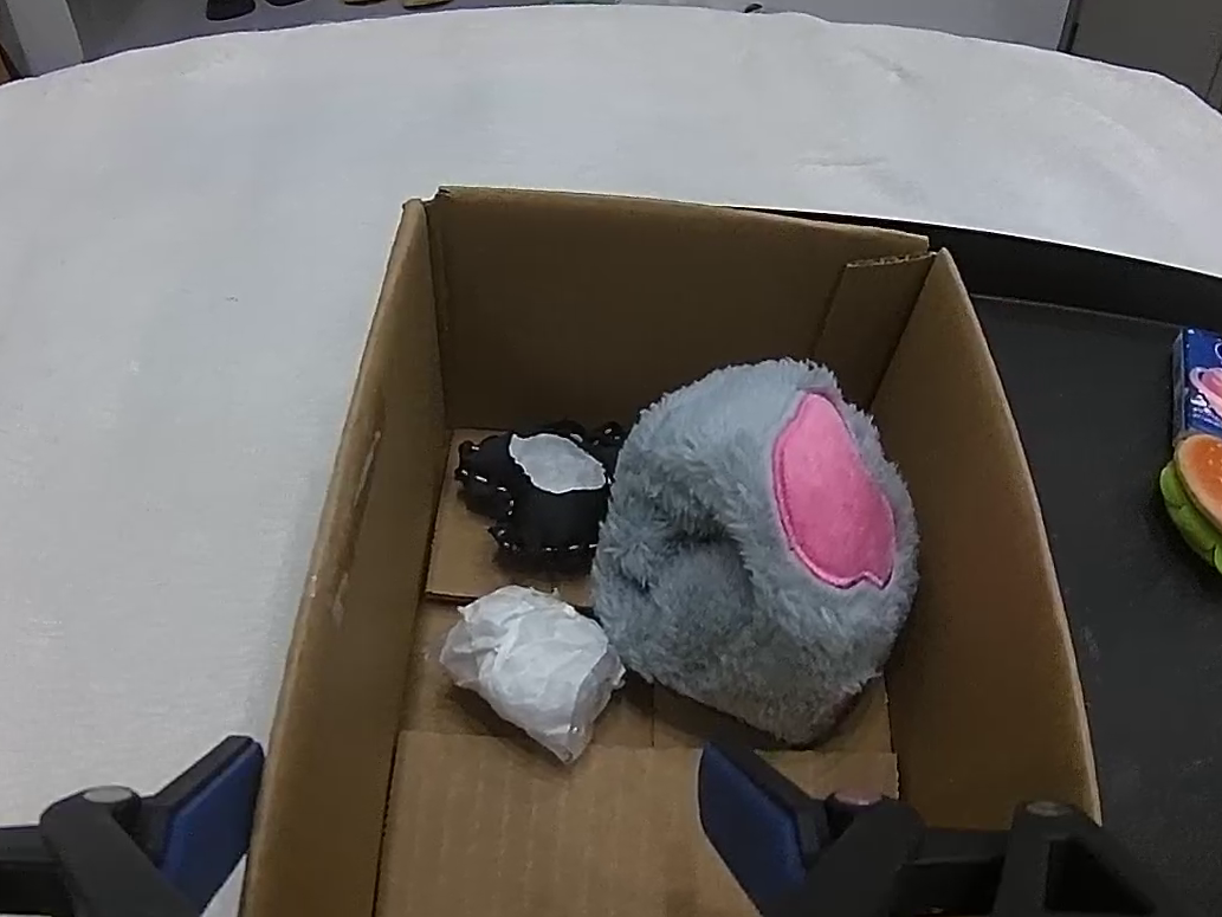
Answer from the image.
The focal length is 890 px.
What horizontal direction, left or right, takes the tray at 1087,323 to the grey plush in this picture? Answer in JSON.
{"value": "left"}

Across the image, toward the box at 554,859, which way does the tray at 1087,323 need to go? Left or right? Answer in JSON.
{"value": "left"}

Look at the tray at 1087,323. Is the box at 554,859 farther from the camera than that, or closer? Answer in JSON.
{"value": "closer"}

Is the crumpled white wad slimmer than 6 cm? Answer in JSON.
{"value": true}

